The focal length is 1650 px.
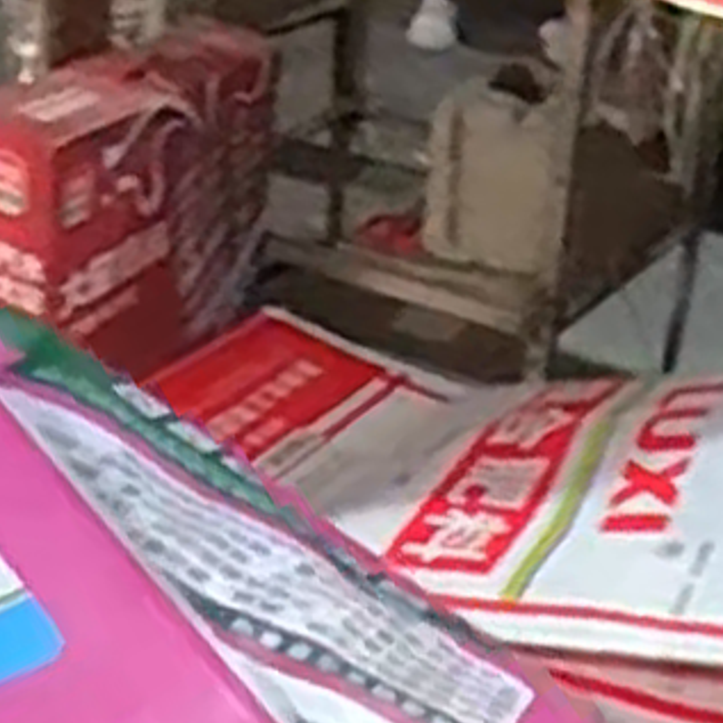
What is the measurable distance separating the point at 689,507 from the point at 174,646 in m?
0.838

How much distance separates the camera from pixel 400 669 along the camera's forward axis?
64.8 centimetres

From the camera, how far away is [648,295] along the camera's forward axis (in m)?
2.013

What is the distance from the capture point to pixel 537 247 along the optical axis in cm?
175.6

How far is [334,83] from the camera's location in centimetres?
223.9

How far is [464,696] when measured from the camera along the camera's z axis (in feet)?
2.126

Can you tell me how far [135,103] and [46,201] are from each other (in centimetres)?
12.9

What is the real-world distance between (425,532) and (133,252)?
0.439m

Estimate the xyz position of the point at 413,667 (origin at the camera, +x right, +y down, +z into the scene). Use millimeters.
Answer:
(21, 122, 655)

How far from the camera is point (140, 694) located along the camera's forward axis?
571 millimetres

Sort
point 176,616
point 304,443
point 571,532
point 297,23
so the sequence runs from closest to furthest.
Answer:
point 176,616
point 571,532
point 304,443
point 297,23

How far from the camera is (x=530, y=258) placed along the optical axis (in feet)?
5.769

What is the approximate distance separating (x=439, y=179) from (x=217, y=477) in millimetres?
1098

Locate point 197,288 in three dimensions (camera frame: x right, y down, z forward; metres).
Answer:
(-0.177, -0.078, 1.800)

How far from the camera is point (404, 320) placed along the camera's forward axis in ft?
7.202

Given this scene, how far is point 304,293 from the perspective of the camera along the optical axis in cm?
225.0

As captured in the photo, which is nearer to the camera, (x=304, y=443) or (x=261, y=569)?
(x=261, y=569)

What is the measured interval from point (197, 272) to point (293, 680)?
1.199 meters

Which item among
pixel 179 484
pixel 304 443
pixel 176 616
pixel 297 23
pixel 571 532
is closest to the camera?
pixel 176 616

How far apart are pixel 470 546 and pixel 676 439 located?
21.0 centimetres

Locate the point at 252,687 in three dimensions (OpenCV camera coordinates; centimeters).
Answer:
(-4.0, 12.1, 60.9)

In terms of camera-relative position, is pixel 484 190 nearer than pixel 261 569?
No
